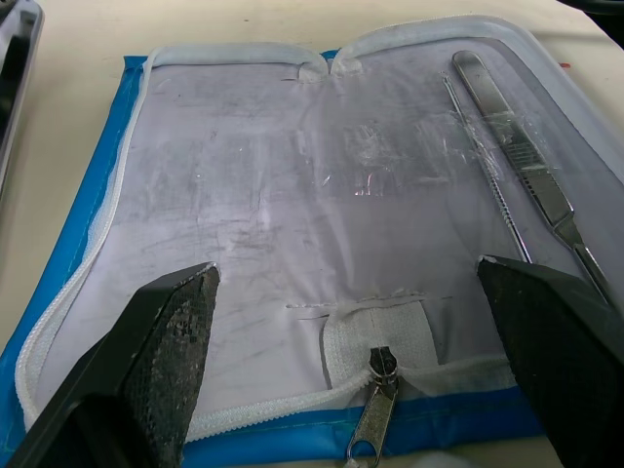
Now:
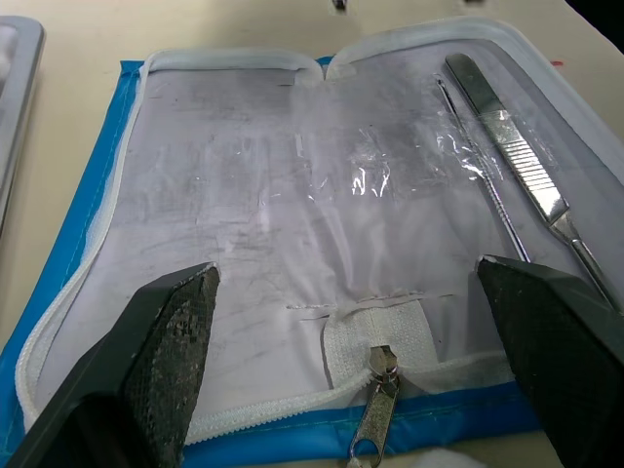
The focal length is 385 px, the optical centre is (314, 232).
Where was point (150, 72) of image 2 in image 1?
[154, 67]
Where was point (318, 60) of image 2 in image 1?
[323, 54]
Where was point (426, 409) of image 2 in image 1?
[425, 412]
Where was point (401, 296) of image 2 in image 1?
[402, 297]
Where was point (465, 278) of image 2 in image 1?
[466, 279]
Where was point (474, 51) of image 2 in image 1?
[481, 50]
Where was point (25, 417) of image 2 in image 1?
[25, 415]
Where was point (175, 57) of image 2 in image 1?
[178, 52]
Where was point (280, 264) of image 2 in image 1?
[280, 263]
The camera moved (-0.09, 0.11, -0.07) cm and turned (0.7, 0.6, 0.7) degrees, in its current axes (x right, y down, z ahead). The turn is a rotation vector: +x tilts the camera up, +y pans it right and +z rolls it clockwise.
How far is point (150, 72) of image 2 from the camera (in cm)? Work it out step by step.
In image 1: (154, 67)
Lens distortion: small
Without the rotation = (154, 67) rotated by (-0.7, -0.6, -0.7) degrees = (148, 74)
Disparity in x = 148 - 150 = -2 px, too small to triangulate
Depth: about 18.0 cm
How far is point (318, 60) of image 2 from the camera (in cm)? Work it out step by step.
In image 1: (323, 54)
Lens distortion: small
Without the rotation = (323, 54) rotated by (-0.7, -0.6, -0.7) degrees = (317, 60)
Disparity in x = 317 - 318 = -1 px, too small to triangulate
Depth: about 17.7 cm
